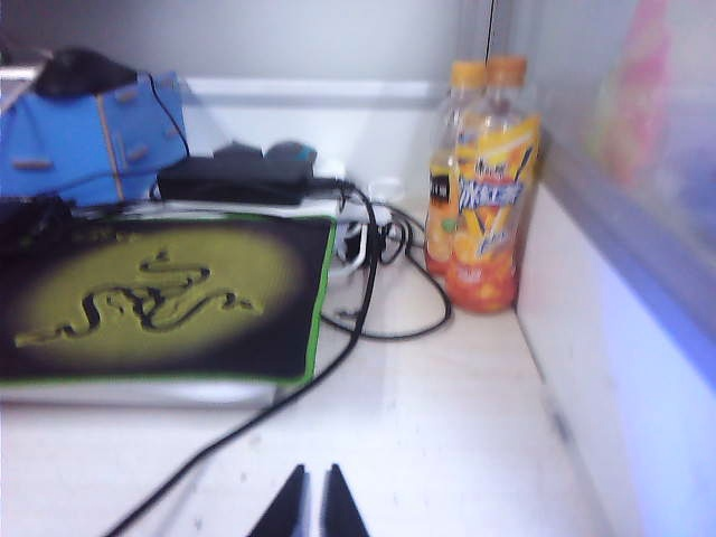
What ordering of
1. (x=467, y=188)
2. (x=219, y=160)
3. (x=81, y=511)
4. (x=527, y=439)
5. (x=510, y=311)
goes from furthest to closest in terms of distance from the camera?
(x=219, y=160) → (x=510, y=311) → (x=467, y=188) → (x=527, y=439) → (x=81, y=511)

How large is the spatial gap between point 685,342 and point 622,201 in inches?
4.15

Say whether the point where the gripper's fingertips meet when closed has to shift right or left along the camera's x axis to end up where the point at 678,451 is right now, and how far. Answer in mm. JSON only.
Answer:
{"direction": "right", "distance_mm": 147}

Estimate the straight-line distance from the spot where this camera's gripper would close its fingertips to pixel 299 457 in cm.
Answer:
25.6

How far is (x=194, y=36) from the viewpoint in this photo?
26.35 inches

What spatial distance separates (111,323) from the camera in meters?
0.36

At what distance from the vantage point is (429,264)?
0.55 meters

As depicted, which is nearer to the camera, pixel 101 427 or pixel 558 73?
pixel 101 427

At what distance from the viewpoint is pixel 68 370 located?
0.31 metres

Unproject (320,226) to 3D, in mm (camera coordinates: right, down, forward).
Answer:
(-43, -40, 496)

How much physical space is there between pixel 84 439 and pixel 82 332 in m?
0.07

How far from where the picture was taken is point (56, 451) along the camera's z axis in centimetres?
33.8

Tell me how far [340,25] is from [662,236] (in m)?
0.53

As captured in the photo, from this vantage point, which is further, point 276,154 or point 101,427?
point 276,154

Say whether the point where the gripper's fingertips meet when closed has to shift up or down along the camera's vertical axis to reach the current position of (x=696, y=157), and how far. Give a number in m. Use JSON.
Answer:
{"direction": "up", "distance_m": 0.090}

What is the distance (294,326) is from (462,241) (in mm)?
185

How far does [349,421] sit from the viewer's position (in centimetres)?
36.2

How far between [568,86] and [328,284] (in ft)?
0.92

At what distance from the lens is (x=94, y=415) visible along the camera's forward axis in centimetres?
36.5

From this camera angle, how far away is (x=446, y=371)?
408 mm

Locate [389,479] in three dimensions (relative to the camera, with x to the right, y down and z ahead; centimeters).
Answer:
(1.6, 13.3, 31.8)

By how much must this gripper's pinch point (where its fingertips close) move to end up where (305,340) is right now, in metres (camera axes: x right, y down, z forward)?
(-0.030, 0.012, 0.241)

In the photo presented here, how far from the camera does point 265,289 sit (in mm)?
393

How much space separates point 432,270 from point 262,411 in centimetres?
24.8

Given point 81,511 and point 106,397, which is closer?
point 81,511

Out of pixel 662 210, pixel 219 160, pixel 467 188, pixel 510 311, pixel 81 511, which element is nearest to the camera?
pixel 662 210

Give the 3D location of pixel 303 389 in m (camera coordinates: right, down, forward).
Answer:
(-0.046, 0.094, 0.390)
